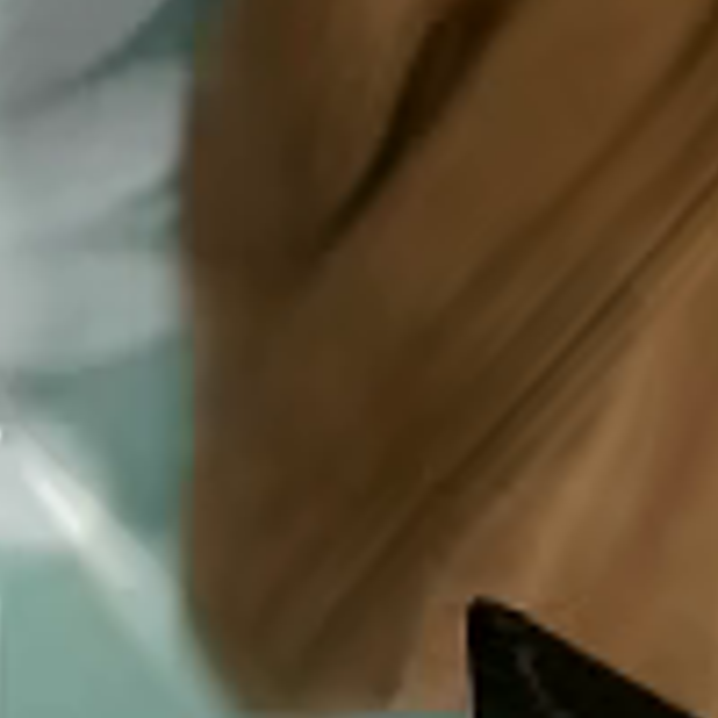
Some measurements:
Question: distance from camera to pixel column 333, row 132? Reply in plain English.
Answer: The distance from the camera to pixel column 333, row 132 is 7.1 inches.

Question: What is the distance between the camera and pixel column 125, row 700? Reply in plain English.
Answer: The distance from the camera to pixel column 125, row 700 is 8.1 inches.

Question: the depth at pixel column 283, row 96? Reply in plain English.
Answer: The distance from the camera to pixel column 283, row 96 is 6.9 inches.

Question: Tell me the distance from the viewpoint to pixel column 283, row 341. Reply in plain English.
Answer: Looking through the camera, pixel column 283, row 341 is about 7.7 inches away.

Question: Given 20 inches, is pixel column 125, row 520 nearer the camera than that? (Y/N)
Answer: Y

Question: Estimate the distance from the camera to pixel column 441, row 68. Reply in plain English.
Answer: From the look of it, pixel column 441, row 68 is 7.4 inches from the camera.

Question: what is distance of pixel column 53, row 355 to the camera
Reply in plain English.
Answer: The z-distance from the camera to pixel column 53, row 355 is 6.9 inches.

